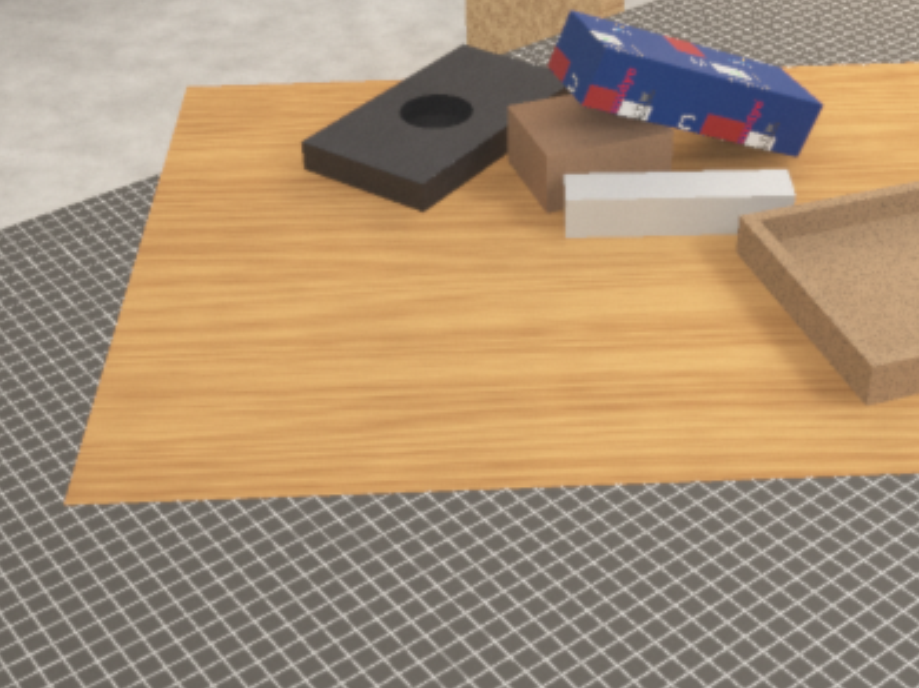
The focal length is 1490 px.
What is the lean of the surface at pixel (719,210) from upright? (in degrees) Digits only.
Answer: 0
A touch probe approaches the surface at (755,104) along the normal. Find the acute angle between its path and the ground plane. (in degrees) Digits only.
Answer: 0
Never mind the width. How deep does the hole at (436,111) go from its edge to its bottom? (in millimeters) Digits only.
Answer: 13
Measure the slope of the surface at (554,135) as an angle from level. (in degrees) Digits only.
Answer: 0
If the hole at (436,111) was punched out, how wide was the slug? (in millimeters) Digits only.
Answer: 45
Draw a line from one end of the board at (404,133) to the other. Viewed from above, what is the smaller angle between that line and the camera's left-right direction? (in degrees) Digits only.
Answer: 53
